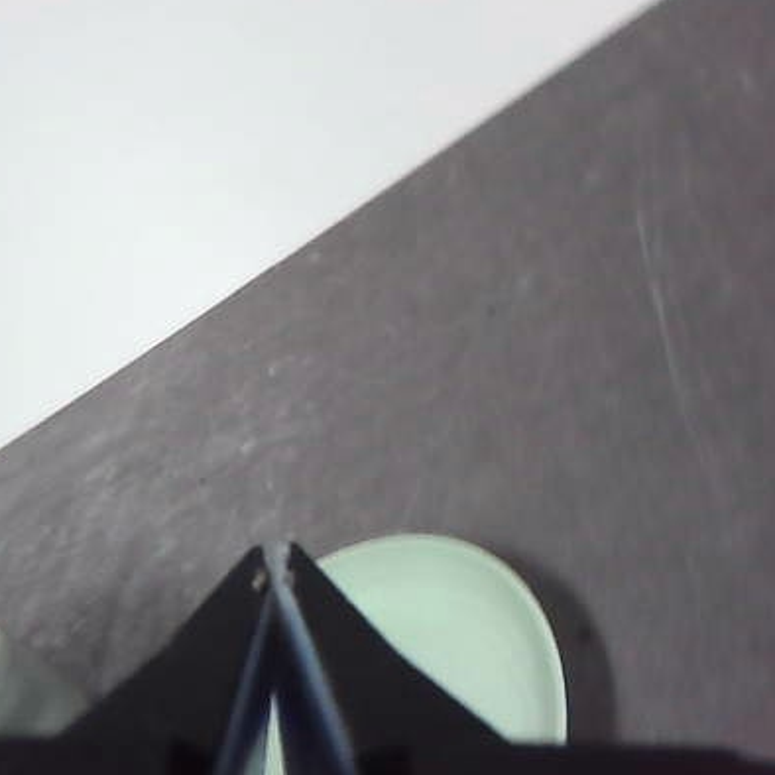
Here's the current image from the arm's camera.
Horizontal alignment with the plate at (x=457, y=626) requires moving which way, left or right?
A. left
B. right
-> B
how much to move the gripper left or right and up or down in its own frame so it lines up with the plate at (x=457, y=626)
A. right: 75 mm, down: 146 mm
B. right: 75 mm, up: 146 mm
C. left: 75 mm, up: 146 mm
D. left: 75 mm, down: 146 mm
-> A
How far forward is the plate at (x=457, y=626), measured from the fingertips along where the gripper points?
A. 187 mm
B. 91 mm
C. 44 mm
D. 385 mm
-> A
